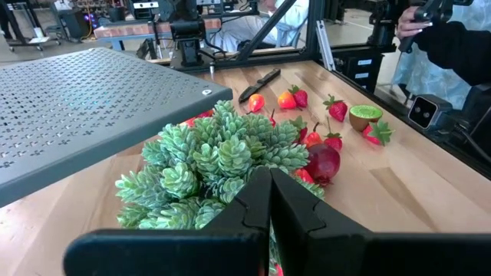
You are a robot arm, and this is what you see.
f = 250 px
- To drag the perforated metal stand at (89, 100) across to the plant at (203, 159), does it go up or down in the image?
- down
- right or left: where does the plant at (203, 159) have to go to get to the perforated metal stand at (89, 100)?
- left
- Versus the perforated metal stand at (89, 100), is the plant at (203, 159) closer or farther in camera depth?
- closer
